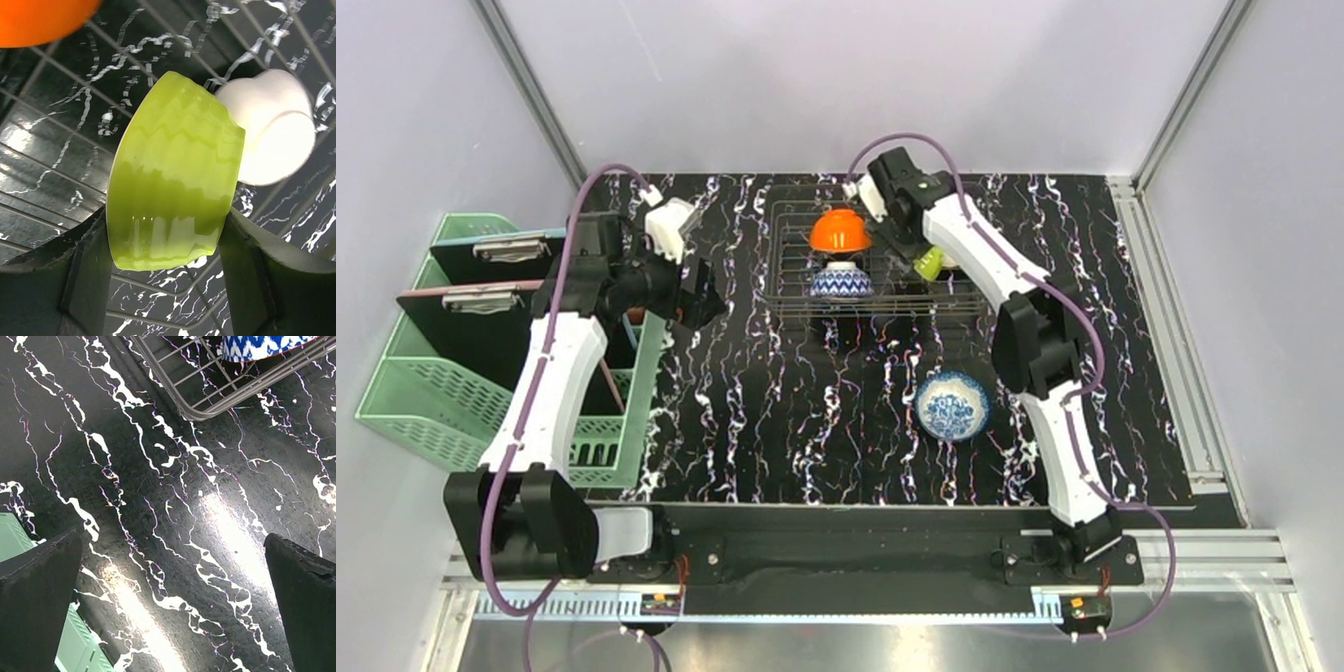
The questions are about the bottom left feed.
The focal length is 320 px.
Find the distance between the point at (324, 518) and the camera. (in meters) 0.357 m
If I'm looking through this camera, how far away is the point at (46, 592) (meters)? 0.108 m
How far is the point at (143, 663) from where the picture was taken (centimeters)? 33.7 cm
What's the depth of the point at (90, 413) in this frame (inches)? 13.6 in
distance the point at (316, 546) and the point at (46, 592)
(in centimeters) 32.5 cm
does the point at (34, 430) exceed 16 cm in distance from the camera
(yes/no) yes
